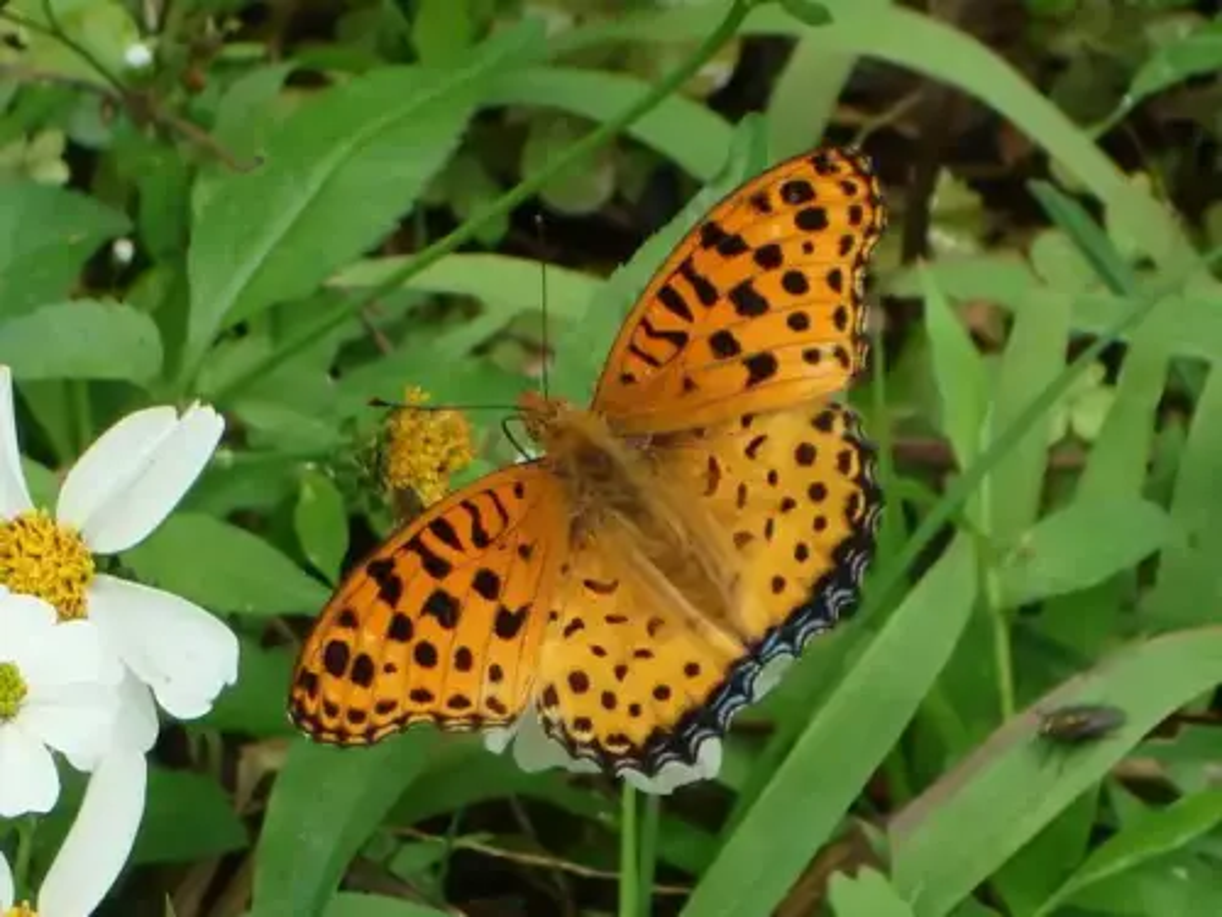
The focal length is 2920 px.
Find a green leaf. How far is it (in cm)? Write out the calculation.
Pixel: (331, 184)
Edges: (186, 346), (534, 25)
Apparent span = sqrt((534 - 186)^2 + (346 - 25)^2) = 473 px
Real span ≈ 4.5 cm
Distance = focal length * real span / apparent span = 2920 * 4.5 / 473 = 27.8 cm
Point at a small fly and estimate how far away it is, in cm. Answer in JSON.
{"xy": [1081, 725], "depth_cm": 28.4}
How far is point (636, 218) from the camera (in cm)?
36.4
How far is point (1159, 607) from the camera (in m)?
0.305
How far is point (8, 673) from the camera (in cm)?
23.5
